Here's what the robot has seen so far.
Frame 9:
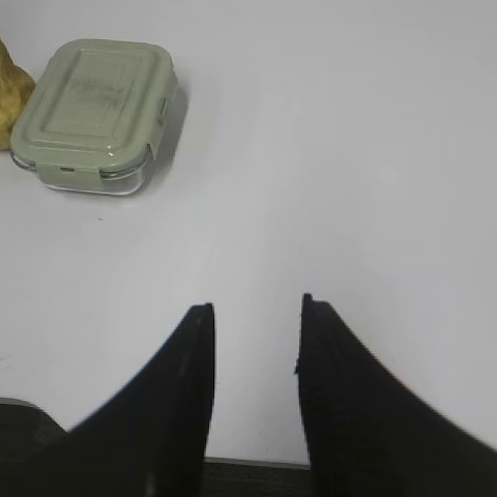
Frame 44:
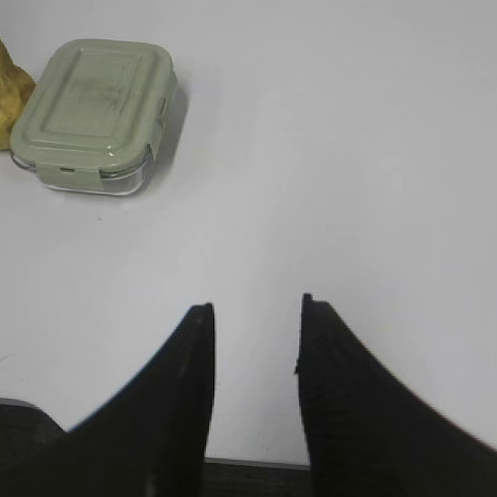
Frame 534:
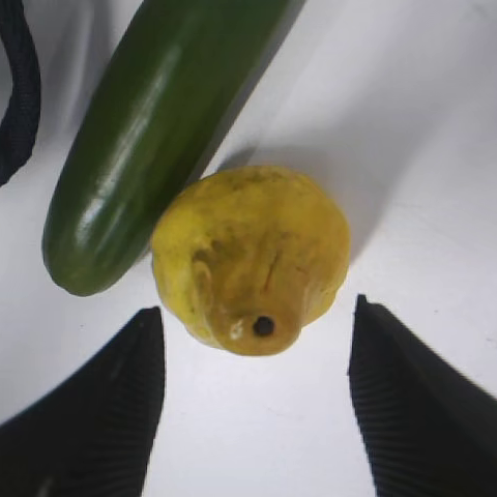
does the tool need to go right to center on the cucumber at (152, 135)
nope
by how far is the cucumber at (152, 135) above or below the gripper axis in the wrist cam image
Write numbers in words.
up by one inch
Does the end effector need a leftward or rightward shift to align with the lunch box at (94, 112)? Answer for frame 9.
left
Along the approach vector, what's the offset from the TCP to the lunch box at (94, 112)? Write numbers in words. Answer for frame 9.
eleven inches
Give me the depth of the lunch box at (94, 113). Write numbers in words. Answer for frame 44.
fifteen inches
